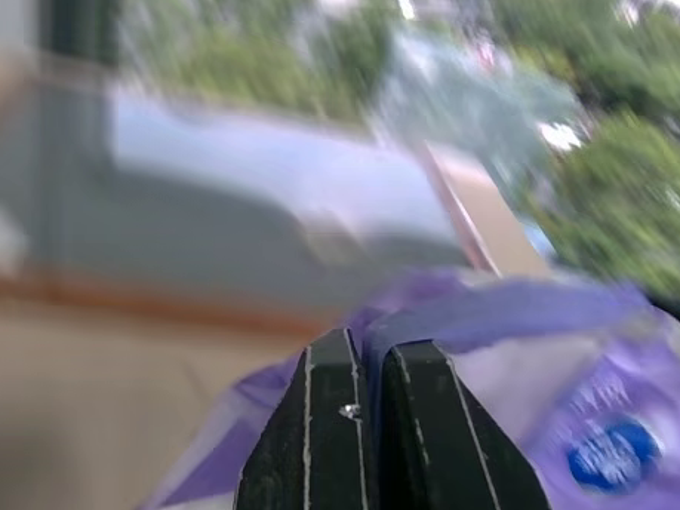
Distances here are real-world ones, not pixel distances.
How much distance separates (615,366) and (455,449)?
7.3 cm

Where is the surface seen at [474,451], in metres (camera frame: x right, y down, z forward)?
(0.015, 0.022, 0.066)

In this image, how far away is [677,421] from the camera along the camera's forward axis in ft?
0.395

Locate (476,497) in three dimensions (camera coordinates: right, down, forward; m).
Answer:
(0.014, 0.025, 0.061)

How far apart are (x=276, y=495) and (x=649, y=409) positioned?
9.1 centimetres

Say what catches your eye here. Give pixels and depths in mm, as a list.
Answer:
- purple printed plastic bag [605,415]: 118 mm

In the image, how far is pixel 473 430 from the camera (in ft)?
0.225

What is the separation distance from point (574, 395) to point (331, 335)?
0.189 ft

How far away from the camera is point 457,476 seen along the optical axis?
6.3 centimetres

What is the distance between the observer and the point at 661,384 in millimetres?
125

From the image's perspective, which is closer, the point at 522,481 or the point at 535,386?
the point at 522,481

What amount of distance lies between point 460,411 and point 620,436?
63 millimetres

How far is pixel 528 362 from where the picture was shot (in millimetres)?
115

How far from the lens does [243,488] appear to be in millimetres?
65

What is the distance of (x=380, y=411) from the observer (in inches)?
3.12

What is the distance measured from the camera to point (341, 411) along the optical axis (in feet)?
0.233

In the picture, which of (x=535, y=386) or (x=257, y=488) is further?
(x=535, y=386)
